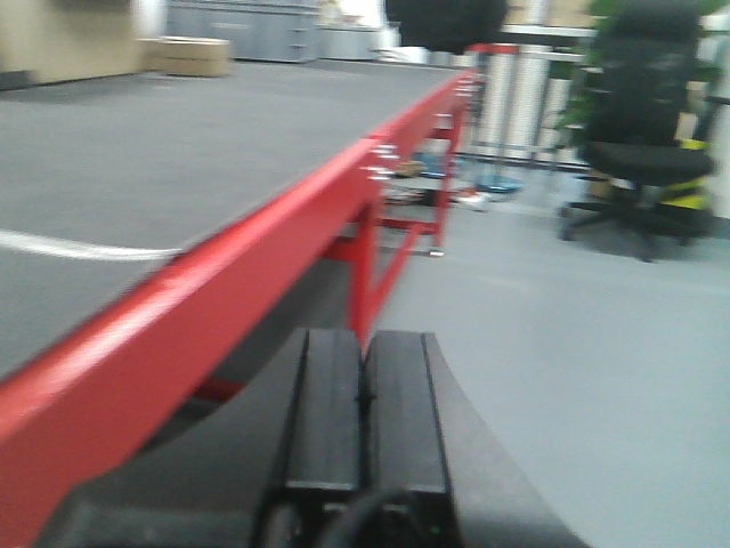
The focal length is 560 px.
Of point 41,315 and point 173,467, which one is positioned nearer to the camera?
point 173,467

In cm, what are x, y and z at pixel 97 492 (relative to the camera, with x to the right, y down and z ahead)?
(-2.9, 2.8, 6.4)

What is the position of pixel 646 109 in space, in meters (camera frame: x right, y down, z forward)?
(1.533, -0.716, 2.956)

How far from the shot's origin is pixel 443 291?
7.360 feet

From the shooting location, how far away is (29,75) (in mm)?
1261

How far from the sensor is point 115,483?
67 mm

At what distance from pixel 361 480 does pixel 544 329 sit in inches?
81.28

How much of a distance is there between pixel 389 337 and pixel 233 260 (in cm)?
37.8

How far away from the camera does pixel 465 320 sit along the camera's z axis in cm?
204.8

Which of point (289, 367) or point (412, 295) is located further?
point (412, 295)

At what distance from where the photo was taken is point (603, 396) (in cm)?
167.0

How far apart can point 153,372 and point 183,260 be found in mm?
104

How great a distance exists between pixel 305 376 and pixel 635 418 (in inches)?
68.73

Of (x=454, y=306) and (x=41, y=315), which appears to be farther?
(x=454, y=306)

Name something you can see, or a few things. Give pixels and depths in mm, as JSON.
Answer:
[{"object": "cardboard box", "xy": [181, 55], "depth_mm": 1748}]

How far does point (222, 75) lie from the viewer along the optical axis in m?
1.750

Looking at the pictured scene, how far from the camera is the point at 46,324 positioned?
1.085 ft

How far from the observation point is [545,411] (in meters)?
1.597
